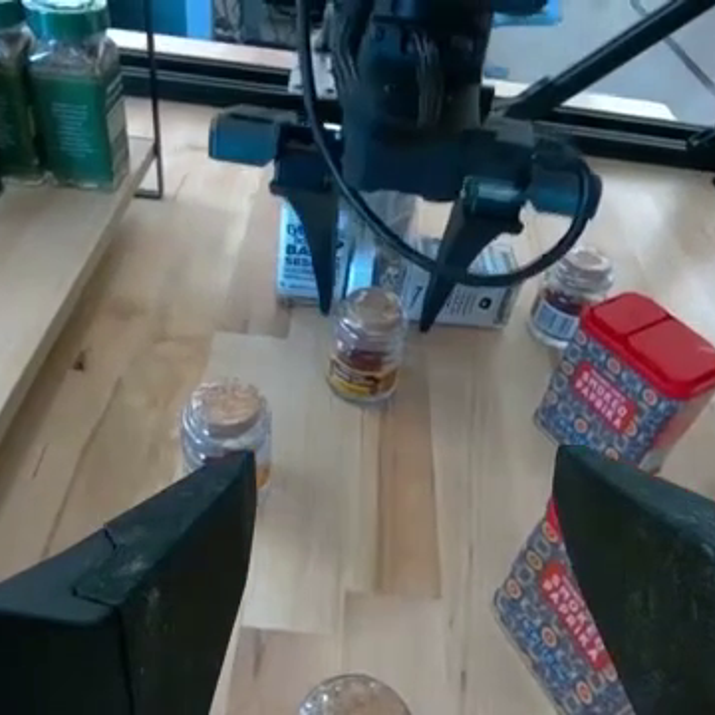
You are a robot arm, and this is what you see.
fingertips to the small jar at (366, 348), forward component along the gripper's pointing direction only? Estimated 223 mm.
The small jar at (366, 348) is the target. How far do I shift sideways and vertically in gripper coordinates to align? Move 3 mm to the right and 52 mm down.
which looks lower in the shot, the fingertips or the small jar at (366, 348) In the shot, the fingertips appear lower than the small jar at (366, 348).
